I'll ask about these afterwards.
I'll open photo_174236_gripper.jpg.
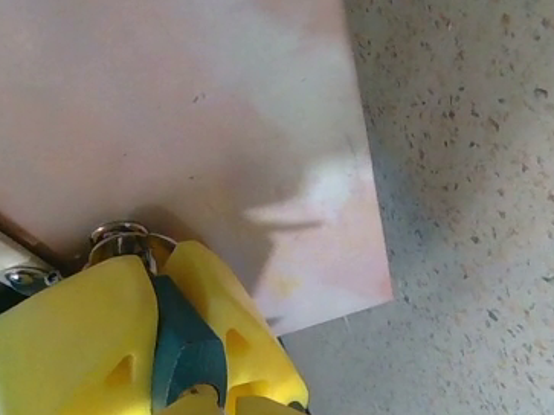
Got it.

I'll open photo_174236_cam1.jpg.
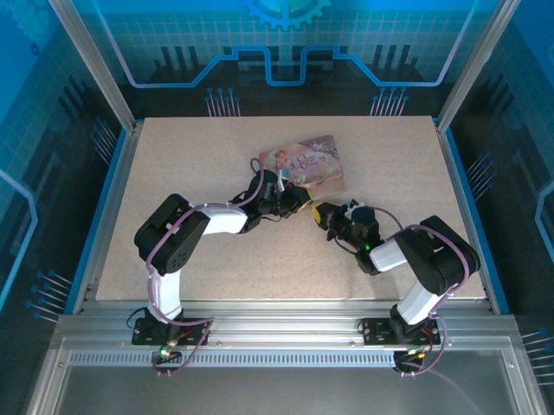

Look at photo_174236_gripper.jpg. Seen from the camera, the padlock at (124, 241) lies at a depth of 4.6 in.
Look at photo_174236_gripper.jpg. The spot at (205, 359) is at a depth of 3.8 in.
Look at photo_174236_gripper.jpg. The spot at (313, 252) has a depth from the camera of 6.1 in.
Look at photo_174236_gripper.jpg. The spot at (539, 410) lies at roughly 7.6 in from the camera.
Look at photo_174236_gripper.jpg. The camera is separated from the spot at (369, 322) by 13.5 in.
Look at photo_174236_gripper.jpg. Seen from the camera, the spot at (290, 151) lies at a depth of 4.5 in.
